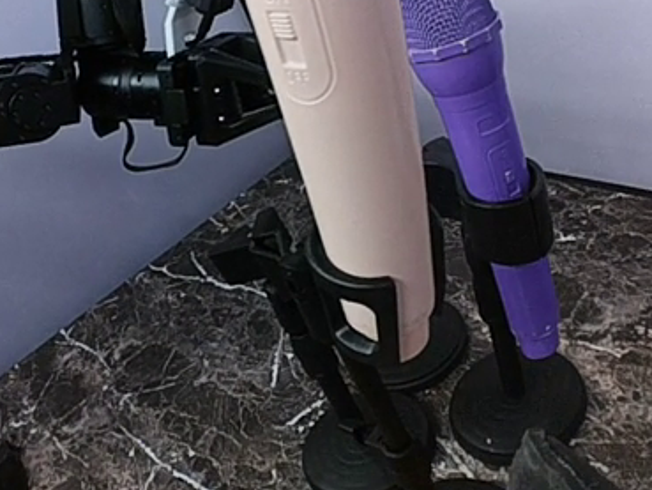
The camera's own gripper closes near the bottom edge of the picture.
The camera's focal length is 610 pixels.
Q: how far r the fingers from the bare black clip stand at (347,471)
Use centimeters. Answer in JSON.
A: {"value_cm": 37.7}
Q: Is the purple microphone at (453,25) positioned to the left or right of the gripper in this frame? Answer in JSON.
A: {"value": "right"}
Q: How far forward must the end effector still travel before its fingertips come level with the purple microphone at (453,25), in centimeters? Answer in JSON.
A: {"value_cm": 18.3}
